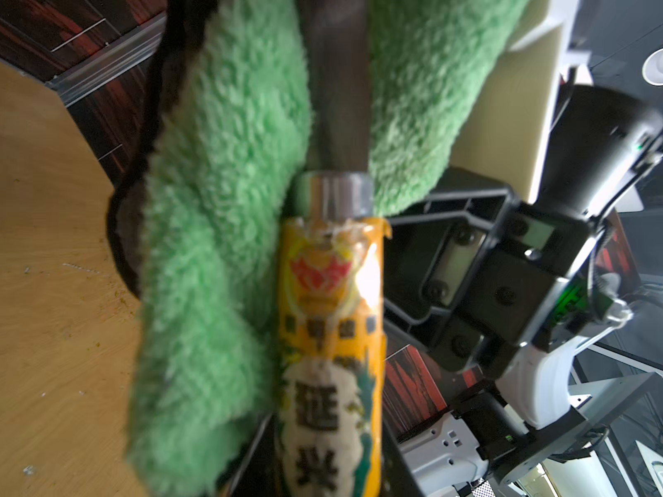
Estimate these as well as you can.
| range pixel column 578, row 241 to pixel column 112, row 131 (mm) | 737 |
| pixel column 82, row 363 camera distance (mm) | 298 |
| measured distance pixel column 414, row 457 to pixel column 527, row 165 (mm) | 343 |
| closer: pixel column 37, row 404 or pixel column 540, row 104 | pixel column 540, row 104 |
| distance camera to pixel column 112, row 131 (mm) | 555 |
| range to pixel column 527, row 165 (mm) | 104 |
